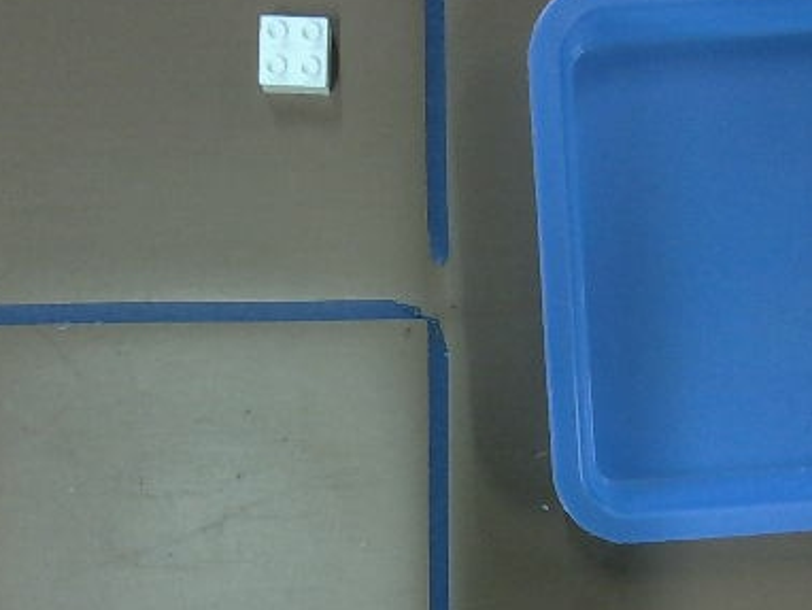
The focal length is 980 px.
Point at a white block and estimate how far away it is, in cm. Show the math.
Position in the image: (292, 41)
Edges: (294, 15), (294, 92)
Size in the image = 92 − 15 = 77 px
Actual size ≈ 3.6 cm
Depth = focal length × actual size ÷ size in the image = 980 × 3.6 ÷ 77 = 45.8 cm
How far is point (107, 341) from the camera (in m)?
0.497
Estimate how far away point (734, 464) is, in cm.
50.2
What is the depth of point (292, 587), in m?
0.509
